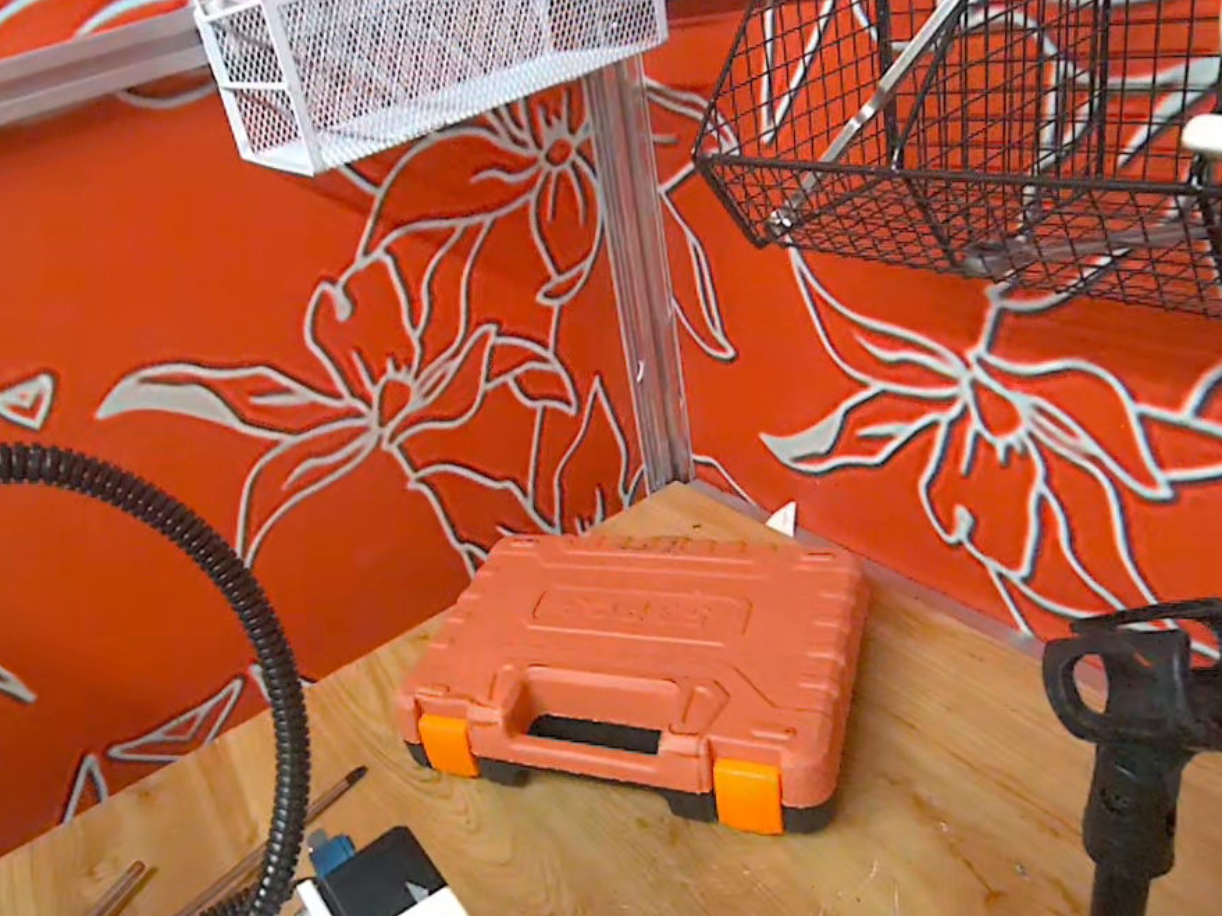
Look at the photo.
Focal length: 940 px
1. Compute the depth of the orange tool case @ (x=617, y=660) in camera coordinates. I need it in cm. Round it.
57
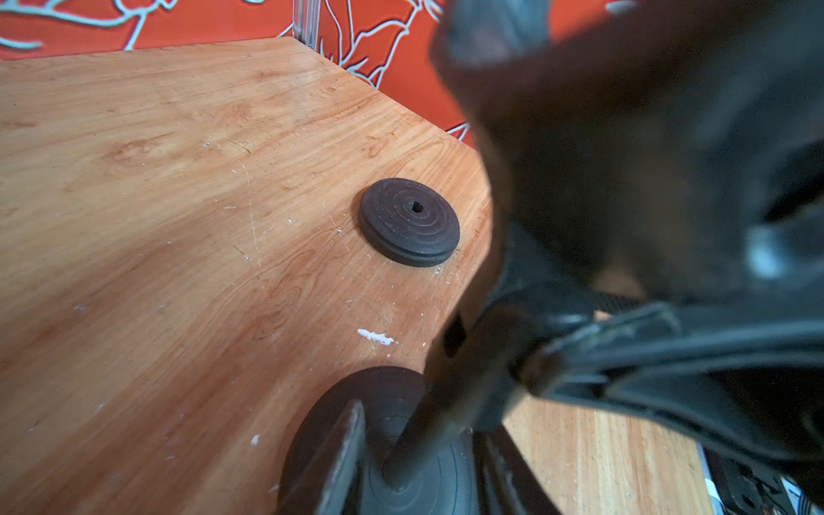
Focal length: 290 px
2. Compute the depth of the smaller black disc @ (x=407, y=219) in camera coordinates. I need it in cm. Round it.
29
